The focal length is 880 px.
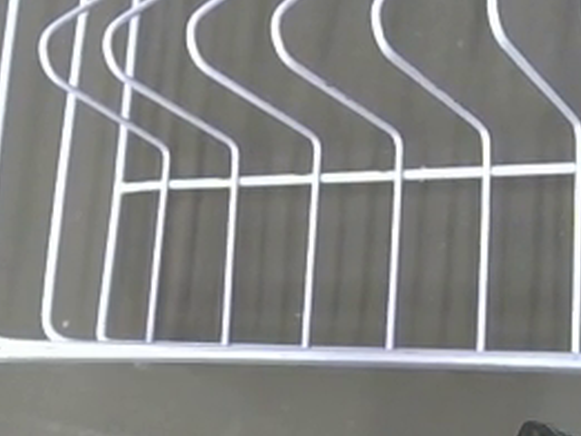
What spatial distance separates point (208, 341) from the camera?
33.2cm

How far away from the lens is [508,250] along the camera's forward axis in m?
0.307

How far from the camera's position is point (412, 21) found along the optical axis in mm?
344

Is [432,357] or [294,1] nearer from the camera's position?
[432,357]

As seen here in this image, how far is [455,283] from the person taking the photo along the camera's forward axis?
12.19 inches

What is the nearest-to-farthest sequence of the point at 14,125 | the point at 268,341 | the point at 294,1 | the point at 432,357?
1. the point at 432,357
2. the point at 268,341
3. the point at 294,1
4. the point at 14,125

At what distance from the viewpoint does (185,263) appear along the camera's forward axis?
34.5cm

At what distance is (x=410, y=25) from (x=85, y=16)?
14.5 centimetres

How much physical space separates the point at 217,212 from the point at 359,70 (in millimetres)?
78

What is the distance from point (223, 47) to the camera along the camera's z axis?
368 mm

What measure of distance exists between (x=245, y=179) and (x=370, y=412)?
104mm

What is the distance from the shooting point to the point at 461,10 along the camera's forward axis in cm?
33.9

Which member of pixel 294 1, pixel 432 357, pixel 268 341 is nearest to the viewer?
pixel 432 357

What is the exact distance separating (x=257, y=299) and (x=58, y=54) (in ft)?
0.496

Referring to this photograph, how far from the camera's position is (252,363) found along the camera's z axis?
12.78 inches

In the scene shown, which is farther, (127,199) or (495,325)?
(127,199)

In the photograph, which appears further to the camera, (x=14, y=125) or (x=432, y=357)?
(x=14, y=125)

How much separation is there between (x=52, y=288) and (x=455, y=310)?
0.167 m

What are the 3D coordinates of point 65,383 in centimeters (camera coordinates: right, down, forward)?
(-9.1, 6.7, 34.7)

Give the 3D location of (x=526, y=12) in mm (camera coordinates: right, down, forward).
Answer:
(86, -74, 331)

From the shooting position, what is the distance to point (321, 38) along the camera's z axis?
0.355 metres

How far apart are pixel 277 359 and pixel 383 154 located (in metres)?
0.087

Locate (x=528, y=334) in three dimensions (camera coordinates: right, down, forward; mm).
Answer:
(81, 40, 297)
